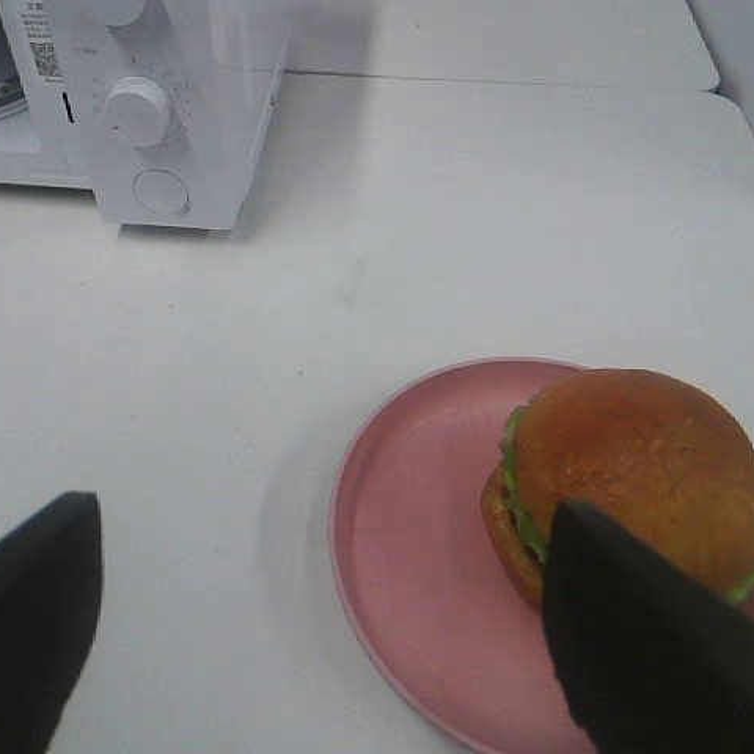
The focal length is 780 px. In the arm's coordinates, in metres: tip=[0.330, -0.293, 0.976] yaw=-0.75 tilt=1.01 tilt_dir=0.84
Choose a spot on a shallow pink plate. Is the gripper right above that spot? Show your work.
Shallow pink plate: at (418, 581)
Going straight down, the gripper lands: below the image
Offset right in the image ≈ 0.040 m
Offset up in the image ≈ 0.085 m
Image right, in the arm's axes = (cos(yaw), sin(yaw)) = (cos(-0.75), sin(-0.75)) = (0.732, -0.682)
Image up, in the arm's axes = (-sin(yaw), cos(yaw)) = (0.682, 0.732)
Move = offset right × image right + offset up × image up = 0.040 × (0.732, -0.682) + 0.085 × (0.682, 0.732) = (0.087, 0.035) m
Goal = tip + move = (0.330, -0.293) + (0.087, 0.035) = (0.417, -0.258) m
Length of the move = √(0.087² + 0.035²) = 0.094 m
Lined up (within 0.02 m)? 0.094 ≥ 0.02, so no
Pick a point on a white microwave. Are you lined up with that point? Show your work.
White microwave: at (167, 110)
Going straight down, the gripper lands: below the image
Offset right in the image ≈ -0.093 m
Offset up in the image ≈ 0.339 m
Image right, in the arm's axes = (cos(yaw), sin(yaw)) = (cos(-0.75), sin(-0.75)) = (0.732, -0.682)
Image up, in the arm's axes = (-sin(yaw), cos(yaw)) = (0.682, 0.732)
Move = offset right × image right + offset up × image up = -0.093 × (0.732, -0.682) + 0.339 × (0.682, 0.732) = (0.163, 0.312) m
Goal = tip + move = (0.330, -0.293) + (0.163, 0.312) = (0.493, 0.019) m
Length of the move = √(0.163² + 0.312²) = 0.352 m
Lined up (within 0.02 m)? 0.352 ≥ 0.02, so no
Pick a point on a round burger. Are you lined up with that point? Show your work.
Round burger: at (646, 472)
Going straight down, the gripper lands: below the image
Offset right in the image ≈ 0.117 m
Offset up in the image ≈ 0.091 m
Image right, in the arm's axes = (cos(yaw), sin(yaw)) = (cos(-0.75), sin(-0.75)) = (0.732, -0.682)
Image up, in the arm's axes = (-sin(yaw), cos(yaw)) = (0.682, 0.732)
Move = offset right × image right + offset up × image up = 0.117 × (0.732, -0.682) + 0.091 × (0.682, 0.732) = (0.148, -0.013) m
Goal = tip + move = (0.330, -0.293) + (0.148, -0.013) = (0.478, -0.306) m
Length of the move = √(0.148² + (-0.013)²) = 0.149 m
Lined up (within 0.02 m)? 0.149 ≥ 0.02, so no
